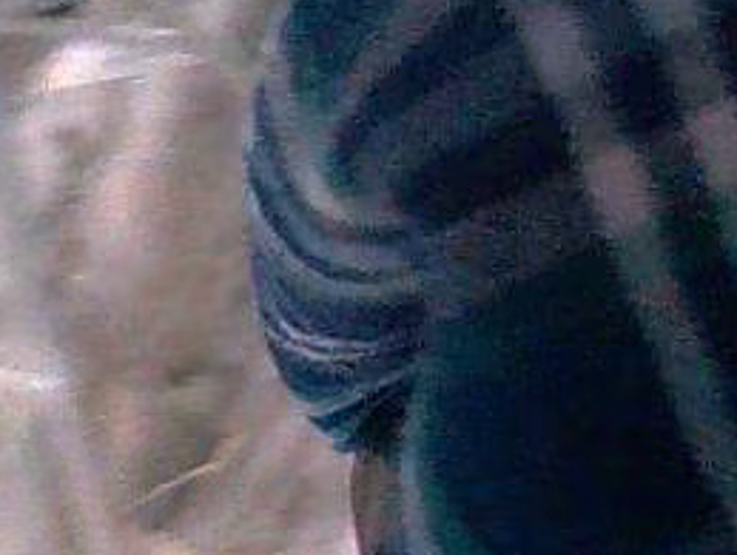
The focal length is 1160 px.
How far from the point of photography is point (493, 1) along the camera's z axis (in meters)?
0.06

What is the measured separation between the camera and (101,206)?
1036 millimetres

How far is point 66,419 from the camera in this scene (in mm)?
762

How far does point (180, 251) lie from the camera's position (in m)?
0.99

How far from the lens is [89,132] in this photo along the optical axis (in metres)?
1.08
